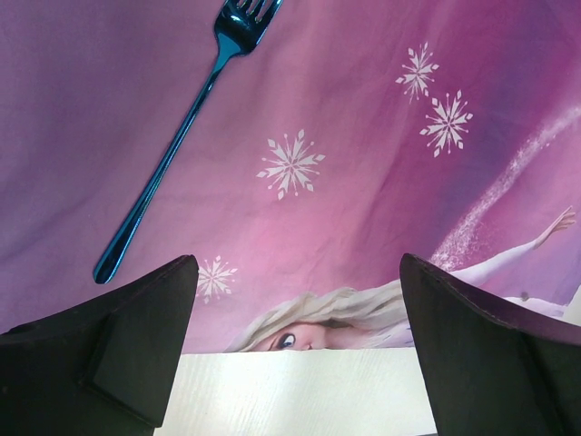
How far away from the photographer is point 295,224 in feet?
0.793

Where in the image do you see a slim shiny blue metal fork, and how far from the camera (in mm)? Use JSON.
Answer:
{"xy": [172, 154], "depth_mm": 199}

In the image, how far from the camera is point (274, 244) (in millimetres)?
244

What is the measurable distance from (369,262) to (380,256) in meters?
0.010

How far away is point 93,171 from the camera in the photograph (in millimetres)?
189

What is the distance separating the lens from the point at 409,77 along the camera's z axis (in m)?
0.217

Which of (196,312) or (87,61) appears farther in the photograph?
(196,312)

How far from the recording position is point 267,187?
0.224 m

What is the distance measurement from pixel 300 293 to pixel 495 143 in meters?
0.184

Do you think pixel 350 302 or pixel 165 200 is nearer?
pixel 165 200

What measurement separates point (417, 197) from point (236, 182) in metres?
0.134

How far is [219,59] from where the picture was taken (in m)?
0.184

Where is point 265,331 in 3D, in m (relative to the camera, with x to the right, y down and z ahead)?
(-0.022, 0.086, 0.268)

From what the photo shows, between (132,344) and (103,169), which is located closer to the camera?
(132,344)

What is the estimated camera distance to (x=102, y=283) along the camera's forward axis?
0.723 feet

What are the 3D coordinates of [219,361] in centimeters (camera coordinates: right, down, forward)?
(-6.0, 11.3, 27.9)

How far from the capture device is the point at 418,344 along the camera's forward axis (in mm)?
127

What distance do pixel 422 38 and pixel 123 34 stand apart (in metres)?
0.165

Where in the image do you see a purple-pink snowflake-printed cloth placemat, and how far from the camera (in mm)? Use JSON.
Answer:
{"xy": [363, 136], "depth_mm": 226}
